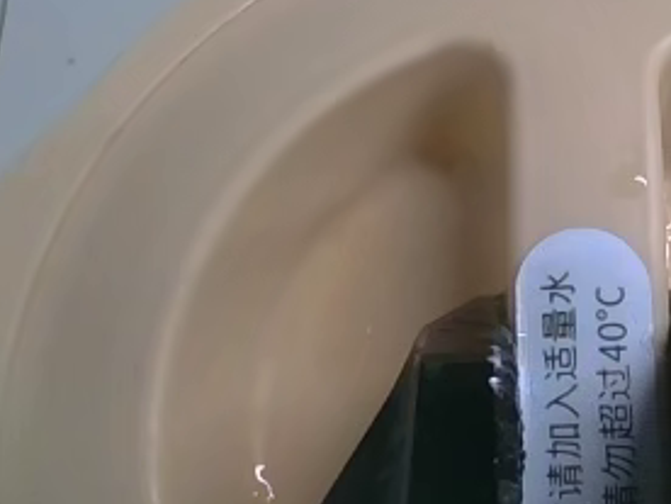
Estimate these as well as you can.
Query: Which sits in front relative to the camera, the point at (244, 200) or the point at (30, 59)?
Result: point at (244, 200)
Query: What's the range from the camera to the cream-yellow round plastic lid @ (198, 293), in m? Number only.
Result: 0.101
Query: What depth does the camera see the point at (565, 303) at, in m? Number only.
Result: 0.087
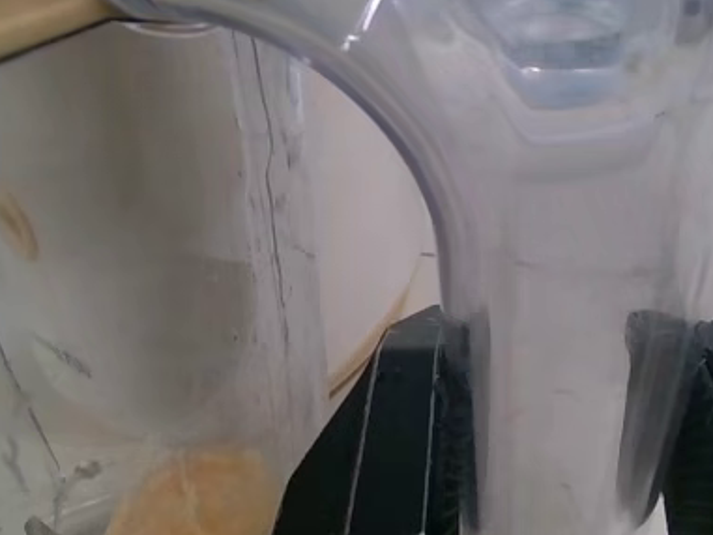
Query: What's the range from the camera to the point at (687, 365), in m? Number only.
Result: 0.071
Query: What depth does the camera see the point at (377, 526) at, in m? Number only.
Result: 0.060
